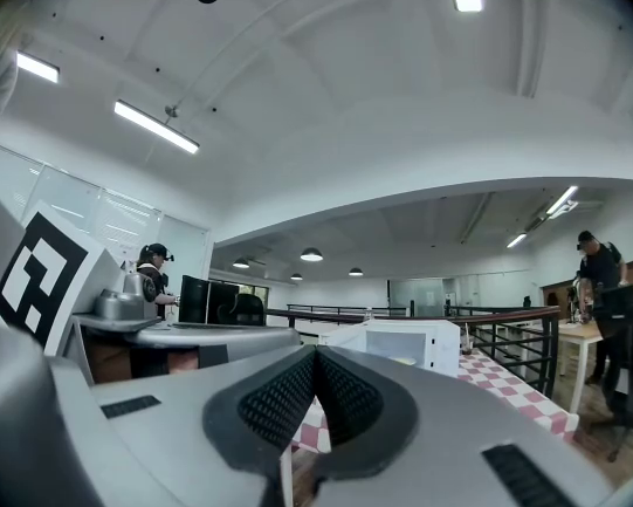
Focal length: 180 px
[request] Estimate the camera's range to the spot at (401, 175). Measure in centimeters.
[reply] About 165.1cm.
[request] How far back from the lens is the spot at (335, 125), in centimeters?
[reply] 235.1cm from the camera.
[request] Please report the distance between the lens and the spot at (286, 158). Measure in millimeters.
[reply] 2783mm, roughly.
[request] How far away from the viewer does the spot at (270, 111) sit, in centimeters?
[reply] That's 230.5cm.
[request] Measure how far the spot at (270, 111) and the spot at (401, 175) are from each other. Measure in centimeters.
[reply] I'd say 221.1cm.
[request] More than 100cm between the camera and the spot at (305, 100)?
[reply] Yep.
